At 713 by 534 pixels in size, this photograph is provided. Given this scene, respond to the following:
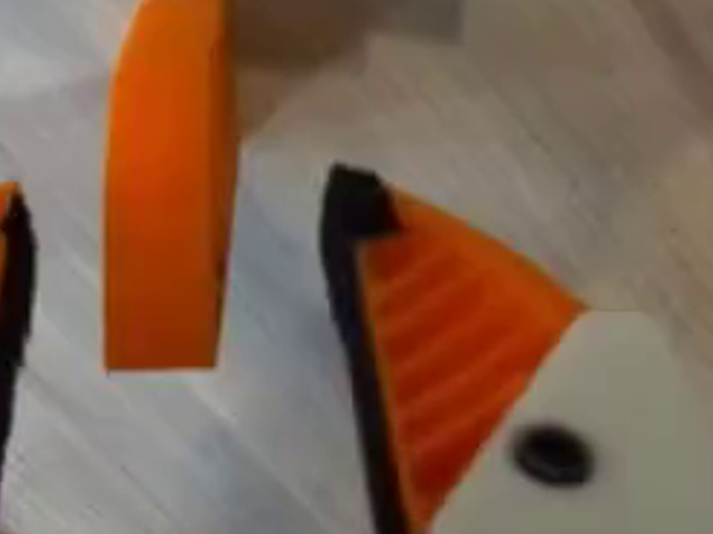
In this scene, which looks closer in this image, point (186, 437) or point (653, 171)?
point (653, 171)

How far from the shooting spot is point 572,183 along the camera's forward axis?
27.0 cm

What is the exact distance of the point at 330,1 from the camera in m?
0.243

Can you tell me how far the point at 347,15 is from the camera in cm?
24.5

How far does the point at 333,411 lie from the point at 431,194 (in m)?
0.070

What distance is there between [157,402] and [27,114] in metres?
0.091

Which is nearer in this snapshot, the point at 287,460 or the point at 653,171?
the point at 653,171

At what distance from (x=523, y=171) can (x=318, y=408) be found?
8.6cm

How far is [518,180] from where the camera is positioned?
268mm

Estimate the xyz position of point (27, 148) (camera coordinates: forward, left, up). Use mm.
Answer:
(254, 82, 29)

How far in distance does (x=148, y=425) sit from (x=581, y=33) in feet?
0.505

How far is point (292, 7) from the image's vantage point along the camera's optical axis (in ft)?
0.795

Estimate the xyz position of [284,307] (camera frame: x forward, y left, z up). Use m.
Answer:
(0.281, 0.019, -0.011)

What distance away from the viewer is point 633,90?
25.9 centimetres

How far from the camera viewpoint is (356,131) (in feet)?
0.849

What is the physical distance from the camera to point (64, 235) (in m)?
0.266

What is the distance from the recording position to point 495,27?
24.9 cm

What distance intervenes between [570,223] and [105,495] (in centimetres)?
15.2

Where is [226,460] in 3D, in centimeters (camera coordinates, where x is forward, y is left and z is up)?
(30.5, 3.8, -5.5)
